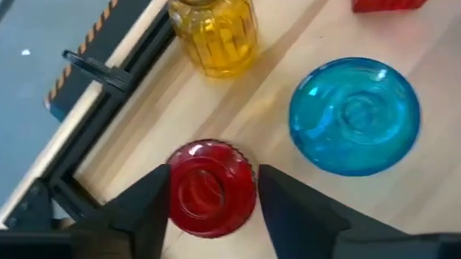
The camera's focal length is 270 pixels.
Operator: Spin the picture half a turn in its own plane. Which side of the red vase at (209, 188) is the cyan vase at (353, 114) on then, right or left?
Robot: Left
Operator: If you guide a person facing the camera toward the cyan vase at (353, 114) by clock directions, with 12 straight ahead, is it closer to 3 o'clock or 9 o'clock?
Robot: 9 o'clock
